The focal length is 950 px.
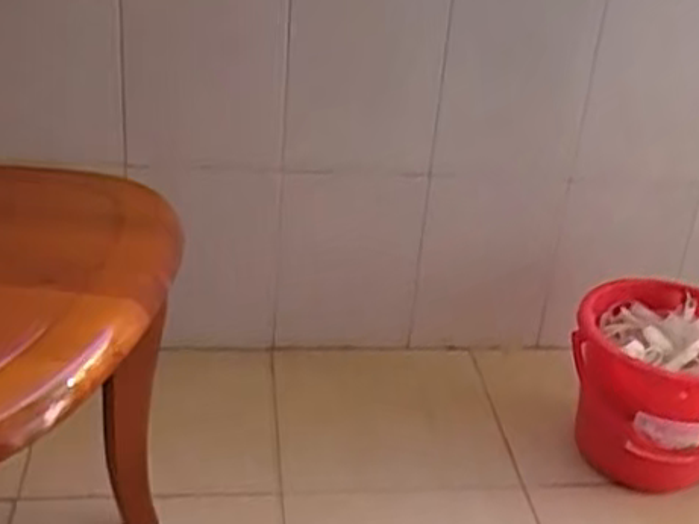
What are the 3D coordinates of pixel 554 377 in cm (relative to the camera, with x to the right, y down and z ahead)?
(28.8, 16.3, 132.3)

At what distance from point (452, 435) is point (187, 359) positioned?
36.2 centimetres

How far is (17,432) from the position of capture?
1.945 ft

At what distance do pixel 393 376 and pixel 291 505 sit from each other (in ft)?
0.87

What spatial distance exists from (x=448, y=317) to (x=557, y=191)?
0.26 meters

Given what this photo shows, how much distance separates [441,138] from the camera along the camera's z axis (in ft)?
4.25

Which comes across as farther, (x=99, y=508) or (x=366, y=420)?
(x=366, y=420)

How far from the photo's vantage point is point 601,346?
109.0cm

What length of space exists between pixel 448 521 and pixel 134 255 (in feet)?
1.84

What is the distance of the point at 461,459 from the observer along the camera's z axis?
1.20 metres

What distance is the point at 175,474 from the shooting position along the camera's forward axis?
1104 mm

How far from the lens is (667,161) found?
1.37m

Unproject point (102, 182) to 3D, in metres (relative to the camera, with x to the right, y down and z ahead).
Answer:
(-0.225, -0.073, 0.870)

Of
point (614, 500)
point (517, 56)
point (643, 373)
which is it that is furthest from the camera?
point (517, 56)

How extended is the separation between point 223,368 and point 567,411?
0.47 m

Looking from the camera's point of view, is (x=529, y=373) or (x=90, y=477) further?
(x=529, y=373)

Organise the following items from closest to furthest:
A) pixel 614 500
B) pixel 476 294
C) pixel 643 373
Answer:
pixel 643 373, pixel 614 500, pixel 476 294

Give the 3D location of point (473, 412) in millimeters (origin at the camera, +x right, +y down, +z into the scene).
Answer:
(169, 204, 1277)

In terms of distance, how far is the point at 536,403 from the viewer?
1.29 meters

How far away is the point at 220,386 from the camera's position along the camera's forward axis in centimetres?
120.8

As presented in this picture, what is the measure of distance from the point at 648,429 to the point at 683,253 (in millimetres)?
435

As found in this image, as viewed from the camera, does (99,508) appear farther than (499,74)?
No

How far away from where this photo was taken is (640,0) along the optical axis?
124.5cm
